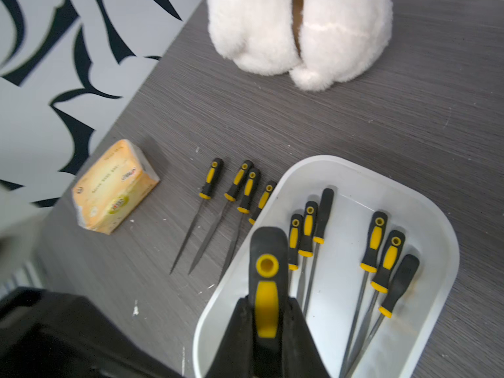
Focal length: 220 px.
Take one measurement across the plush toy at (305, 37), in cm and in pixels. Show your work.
True size ≈ 22.8 cm
Endpoints: (211, 37), (390, 37)
Size in the image = 390 - 211 = 179 px
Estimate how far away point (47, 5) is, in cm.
38.3
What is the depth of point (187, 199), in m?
0.36
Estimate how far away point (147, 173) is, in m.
0.37
